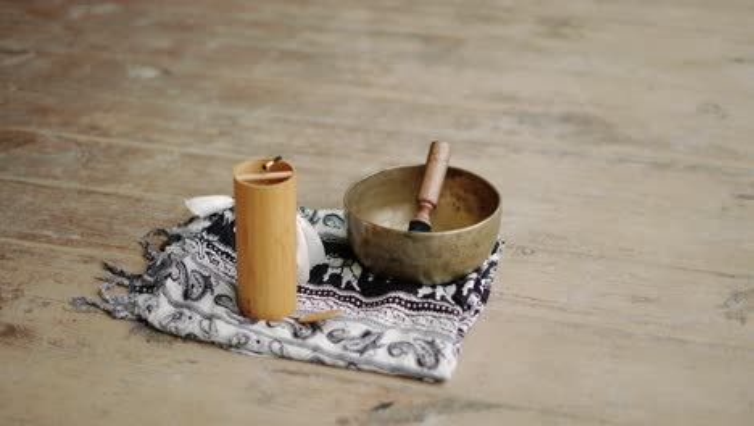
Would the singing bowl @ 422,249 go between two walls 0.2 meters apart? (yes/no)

yes

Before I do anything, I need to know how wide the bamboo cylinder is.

0.06 meters

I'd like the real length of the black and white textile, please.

0.42 meters

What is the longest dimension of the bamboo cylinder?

0.17 meters

